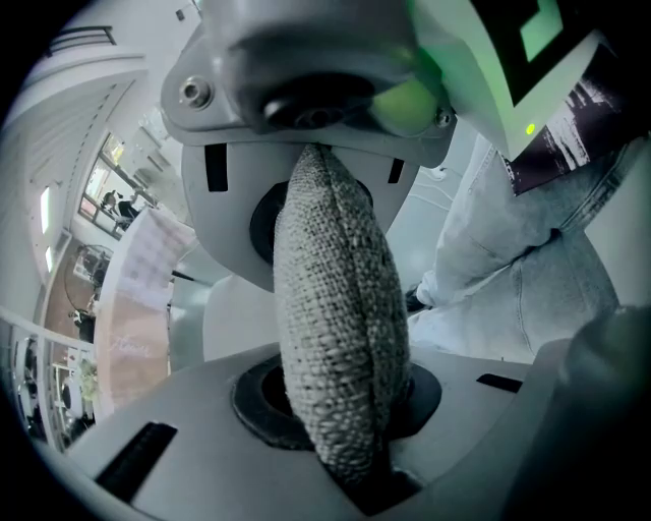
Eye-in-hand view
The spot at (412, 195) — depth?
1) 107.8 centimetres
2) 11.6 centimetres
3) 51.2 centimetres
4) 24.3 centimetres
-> 1
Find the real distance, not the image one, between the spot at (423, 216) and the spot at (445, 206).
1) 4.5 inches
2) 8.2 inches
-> 2
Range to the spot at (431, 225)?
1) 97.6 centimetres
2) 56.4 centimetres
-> 1
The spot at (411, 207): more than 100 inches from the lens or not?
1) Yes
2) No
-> 2
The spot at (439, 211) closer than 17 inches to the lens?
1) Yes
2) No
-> 2
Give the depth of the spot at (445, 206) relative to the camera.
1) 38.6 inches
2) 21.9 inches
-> 1
